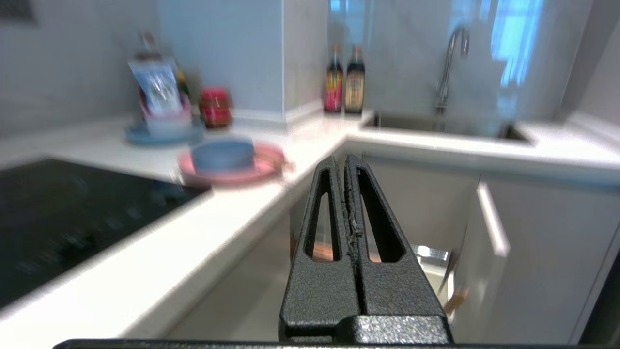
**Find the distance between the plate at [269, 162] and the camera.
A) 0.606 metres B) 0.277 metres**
A

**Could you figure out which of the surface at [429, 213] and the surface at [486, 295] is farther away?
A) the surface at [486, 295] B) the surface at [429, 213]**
B

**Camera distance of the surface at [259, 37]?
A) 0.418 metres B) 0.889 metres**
B

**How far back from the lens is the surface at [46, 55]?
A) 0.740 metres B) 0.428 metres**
A

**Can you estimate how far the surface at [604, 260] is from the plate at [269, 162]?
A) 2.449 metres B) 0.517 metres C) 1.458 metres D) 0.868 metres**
D

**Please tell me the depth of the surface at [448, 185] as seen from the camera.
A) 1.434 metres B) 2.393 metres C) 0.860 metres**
C

